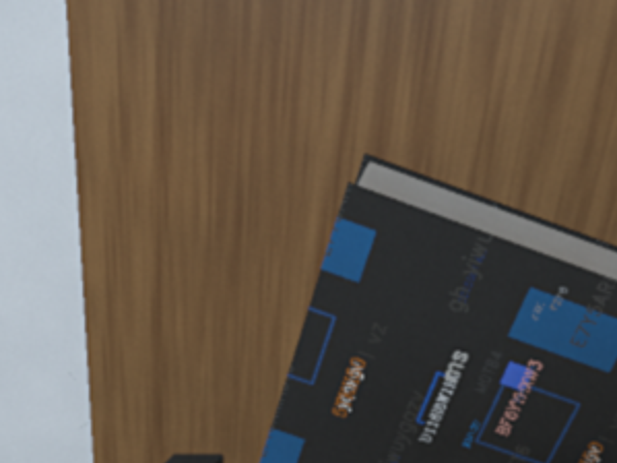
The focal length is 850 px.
Input: From this vantage point, how far off is the surface at 483,129? No need to be exact. Spell it out.
Output: twenty-two centimetres
Input: Tell me which of the book at 615,393 and the surface at 112,368 is more distant from the lens.
Output: the surface at 112,368
Input: Does the surface at 459,60 lie beyond 32 centimetres of the camera? Write 1 for yes and 0 for no.
Output: 0
Input: Is the surface at 172,315 more in the foreground than the surface at 527,236? Write 1 for yes and 0 for no.
Output: 0
Input: What is the depth value of the surface at 452,184? No need to be exact. Spell it out.
Output: twenty-three centimetres
